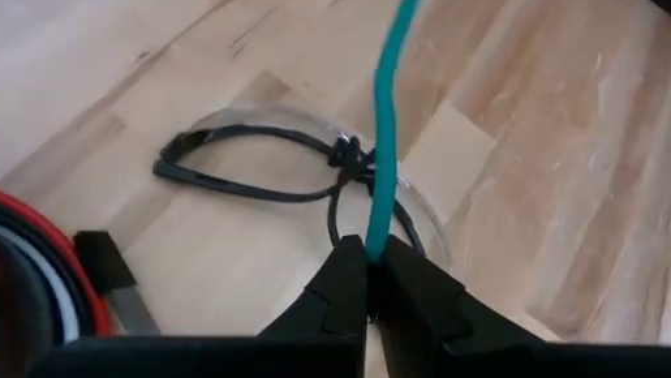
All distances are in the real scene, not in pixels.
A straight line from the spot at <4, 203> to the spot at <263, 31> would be 15 centimetres long.
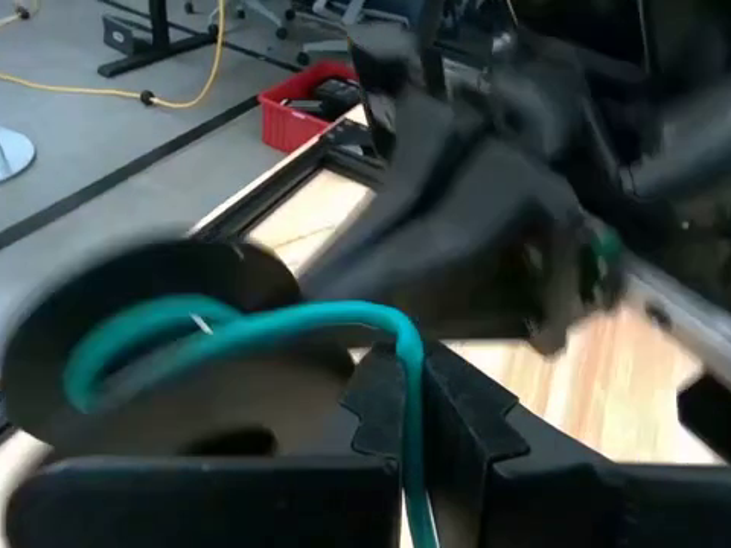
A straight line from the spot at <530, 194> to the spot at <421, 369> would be 5 centimetres long.
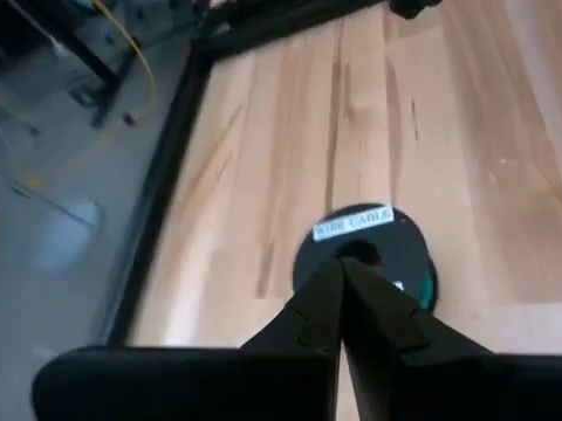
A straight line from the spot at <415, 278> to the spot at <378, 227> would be 3 centimetres long.
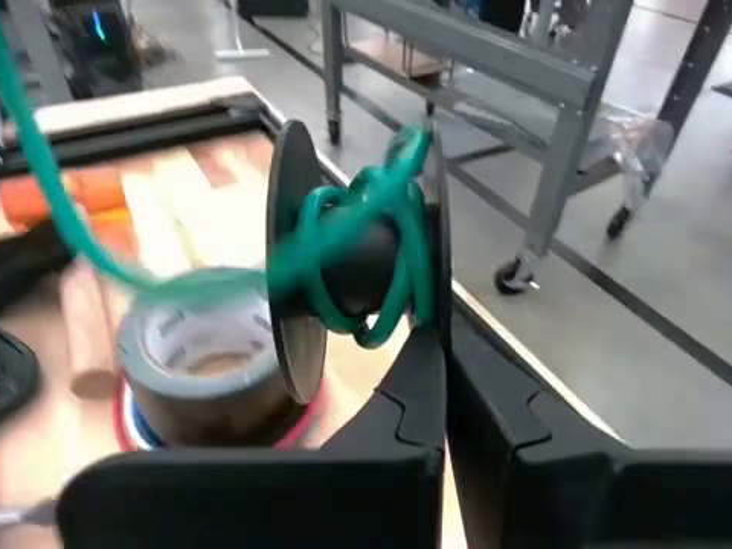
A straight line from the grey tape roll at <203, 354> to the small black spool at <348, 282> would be 26 centimetres long.
